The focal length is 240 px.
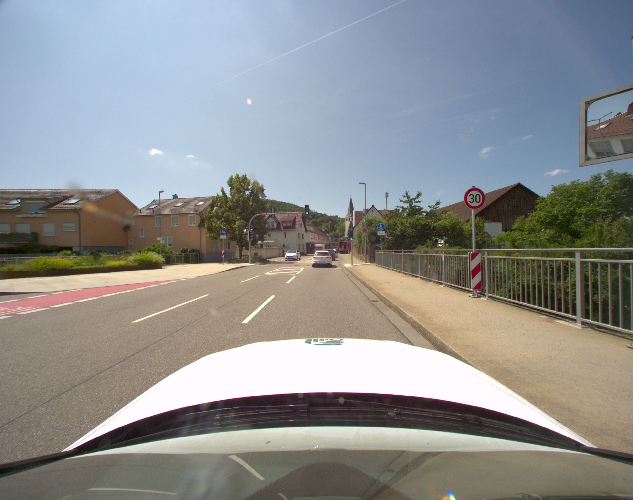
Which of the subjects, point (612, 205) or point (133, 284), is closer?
point (133, 284)

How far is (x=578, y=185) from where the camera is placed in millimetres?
18458

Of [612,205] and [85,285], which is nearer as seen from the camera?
[85,285]

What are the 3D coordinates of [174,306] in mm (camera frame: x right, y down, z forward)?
(-4064, 1571, 6548)

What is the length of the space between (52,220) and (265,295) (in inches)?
1473

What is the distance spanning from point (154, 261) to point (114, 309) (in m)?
12.1

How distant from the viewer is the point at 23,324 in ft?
16.4

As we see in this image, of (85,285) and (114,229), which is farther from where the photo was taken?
(114,229)

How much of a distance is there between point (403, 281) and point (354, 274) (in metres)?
4.27

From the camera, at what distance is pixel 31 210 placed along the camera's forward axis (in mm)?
28725

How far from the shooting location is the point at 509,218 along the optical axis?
31738 mm

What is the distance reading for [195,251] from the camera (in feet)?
100

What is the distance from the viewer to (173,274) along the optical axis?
14.5m

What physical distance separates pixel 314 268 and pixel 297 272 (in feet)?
12.2

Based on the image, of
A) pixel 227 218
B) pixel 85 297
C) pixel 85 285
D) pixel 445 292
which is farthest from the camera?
pixel 227 218

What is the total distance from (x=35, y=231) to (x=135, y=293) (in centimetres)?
3468

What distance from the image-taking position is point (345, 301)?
690cm

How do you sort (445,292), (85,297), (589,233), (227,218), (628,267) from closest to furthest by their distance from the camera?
(445,292) → (85,297) → (628,267) → (589,233) → (227,218)

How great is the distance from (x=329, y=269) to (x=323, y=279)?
259 inches

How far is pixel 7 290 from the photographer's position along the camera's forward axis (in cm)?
877

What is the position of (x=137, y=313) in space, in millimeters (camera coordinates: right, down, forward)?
(-4451, 1557, 5732)

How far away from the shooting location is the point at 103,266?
560 inches

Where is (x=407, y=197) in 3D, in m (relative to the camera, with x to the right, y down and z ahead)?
(8.93, -5.19, 24.45)
